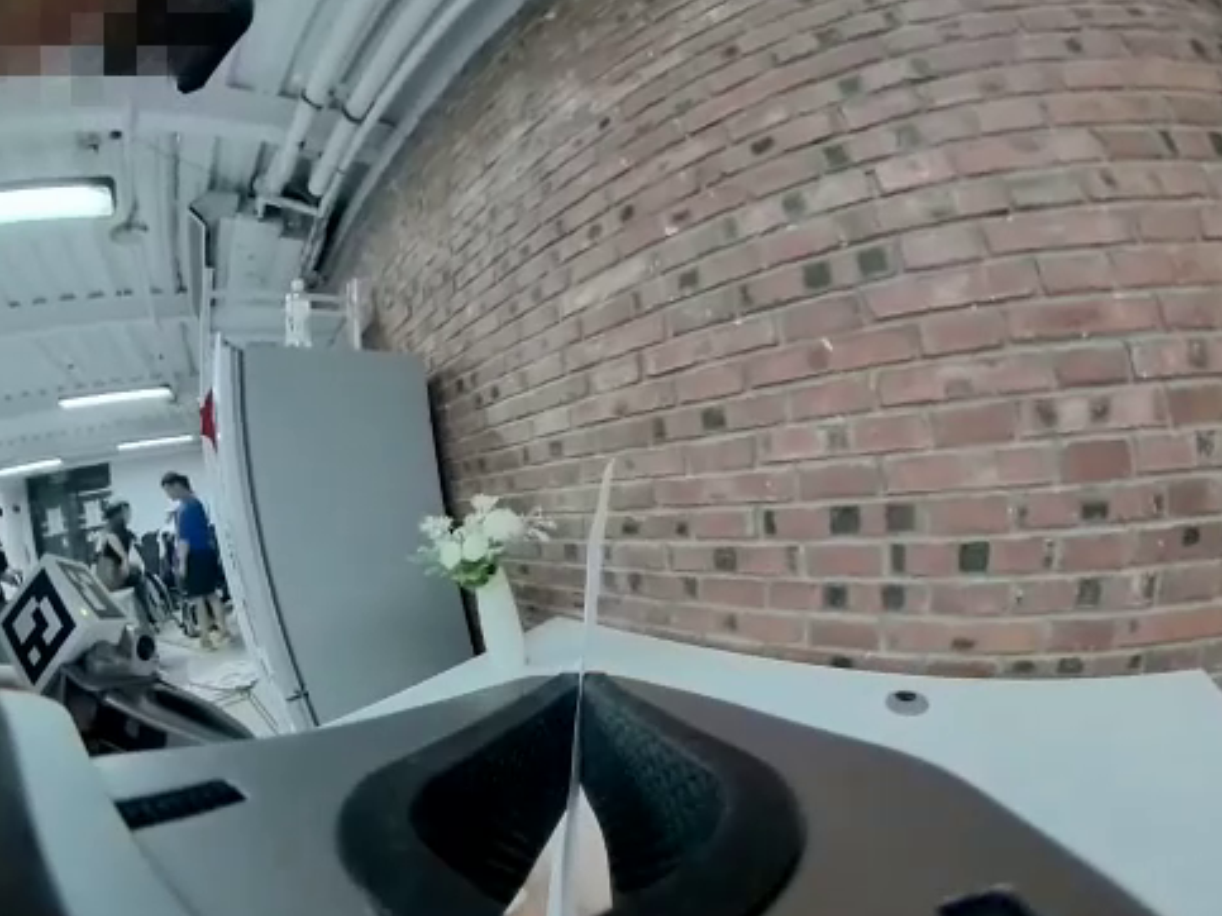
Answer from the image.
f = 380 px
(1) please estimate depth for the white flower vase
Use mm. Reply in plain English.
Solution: Along the camera's viewing axis, the white flower vase is 656 millimetres out.
